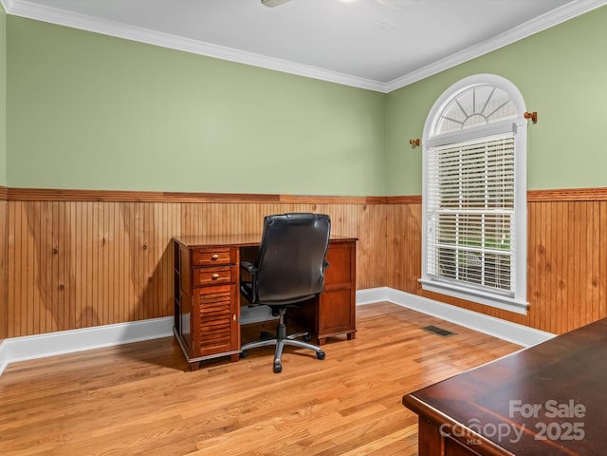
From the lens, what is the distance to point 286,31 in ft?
9.86

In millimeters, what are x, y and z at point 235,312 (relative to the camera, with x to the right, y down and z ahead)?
(-494, 611, 2613)

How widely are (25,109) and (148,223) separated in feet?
3.92

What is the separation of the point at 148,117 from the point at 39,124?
0.78 meters

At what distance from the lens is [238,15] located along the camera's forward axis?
2740mm

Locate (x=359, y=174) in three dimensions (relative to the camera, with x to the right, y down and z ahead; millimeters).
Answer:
(661, -627, 4203)

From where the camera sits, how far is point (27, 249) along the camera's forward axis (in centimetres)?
270

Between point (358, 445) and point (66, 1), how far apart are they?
341 cm

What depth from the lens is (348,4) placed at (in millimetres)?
2594

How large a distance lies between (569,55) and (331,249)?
2.31 meters

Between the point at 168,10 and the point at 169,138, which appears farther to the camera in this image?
the point at 169,138

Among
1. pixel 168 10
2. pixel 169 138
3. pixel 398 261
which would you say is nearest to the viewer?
pixel 168 10

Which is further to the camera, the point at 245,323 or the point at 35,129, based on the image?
the point at 245,323

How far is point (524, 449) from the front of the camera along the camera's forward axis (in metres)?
0.57

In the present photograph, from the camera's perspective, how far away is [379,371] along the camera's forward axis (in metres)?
2.47

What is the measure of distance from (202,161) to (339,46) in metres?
1.64

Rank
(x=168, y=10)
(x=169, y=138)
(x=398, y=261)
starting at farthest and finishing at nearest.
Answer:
(x=398, y=261) → (x=169, y=138) → (x=168, y=10)

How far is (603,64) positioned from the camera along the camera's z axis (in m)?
2.51

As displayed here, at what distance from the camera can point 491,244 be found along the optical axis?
129 inches

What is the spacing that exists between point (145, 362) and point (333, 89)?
322 cm

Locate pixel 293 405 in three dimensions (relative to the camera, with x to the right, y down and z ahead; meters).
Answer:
(-0.06, 1.02, 2.06)

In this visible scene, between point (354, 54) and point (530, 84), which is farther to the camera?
point (354, 54)

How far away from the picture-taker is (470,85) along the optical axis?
3.39 metres
